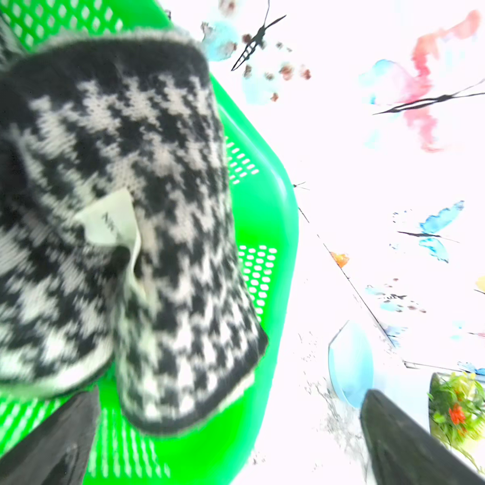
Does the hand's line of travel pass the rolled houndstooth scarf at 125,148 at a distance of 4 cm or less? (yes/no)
No
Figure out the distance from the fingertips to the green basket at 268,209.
19.9 cm
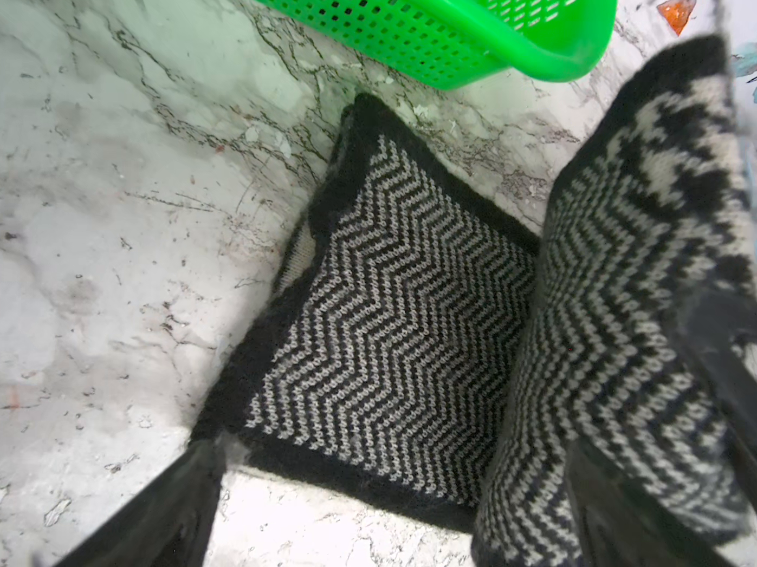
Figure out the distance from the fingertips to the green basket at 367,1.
18.9 cm
